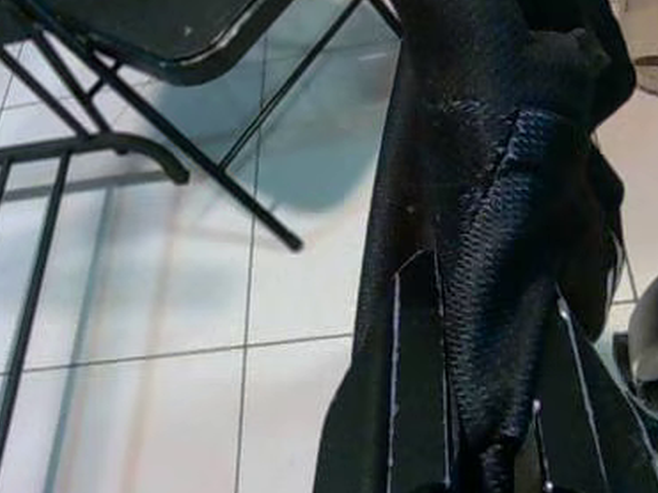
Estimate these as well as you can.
**Question:** State how much farther from the camera the surface at (245, 369) is than the surface at (415, 463). Give it in centimetres. Answer in JSON.
**Answer:** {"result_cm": 93.2}

**Question:** is the surface at (433, 222) behind the surface at (190, 174) depth-wise
Answer in JSON.
**Answer:** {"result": false}

**Question:** From the camera's point of view, which is nearer: the surface at (153, 408) or the surface at (185, 162)? Answer in JSON.
**Answer:** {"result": "surface at (153, 408)"}

**Question:** Say the depth of the surface at (591, 430). Give it in centimetres. Answer in JSON.
**Answer:** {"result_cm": 6.8}

**Question:** Estimate the distance that separates the surface at (245, 369) and the surface at (185, 162). Give it in centimetres. Answer in JSON.
**Answer:** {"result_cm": 37.8}

